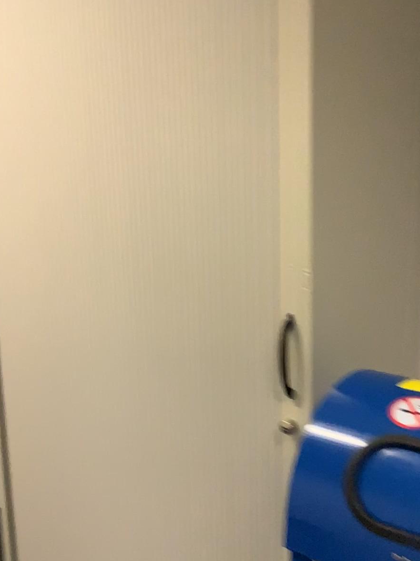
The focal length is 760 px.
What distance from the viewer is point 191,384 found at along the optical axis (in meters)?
1.49

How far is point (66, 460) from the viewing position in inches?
71.6

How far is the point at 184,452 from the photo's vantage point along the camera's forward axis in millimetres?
1541

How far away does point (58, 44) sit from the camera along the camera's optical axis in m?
1.59

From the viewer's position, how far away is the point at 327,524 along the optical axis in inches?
40.7

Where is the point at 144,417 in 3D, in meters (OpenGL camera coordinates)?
(-0.14, -0.29, -1.60)

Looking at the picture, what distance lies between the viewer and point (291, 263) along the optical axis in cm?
128

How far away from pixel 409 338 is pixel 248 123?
2.10 feet

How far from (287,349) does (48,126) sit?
737 millimetres

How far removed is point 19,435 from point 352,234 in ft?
3.35

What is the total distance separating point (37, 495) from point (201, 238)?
35.7 inches

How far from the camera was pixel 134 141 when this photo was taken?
1.49 meters

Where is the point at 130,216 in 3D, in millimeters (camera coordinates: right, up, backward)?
(-157, 127, -1527)

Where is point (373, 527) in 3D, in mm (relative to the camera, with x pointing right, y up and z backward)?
(218, -329, -997)

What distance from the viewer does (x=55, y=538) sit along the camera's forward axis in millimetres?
1909

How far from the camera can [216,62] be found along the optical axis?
132 centimetres

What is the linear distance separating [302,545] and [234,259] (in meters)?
0.52
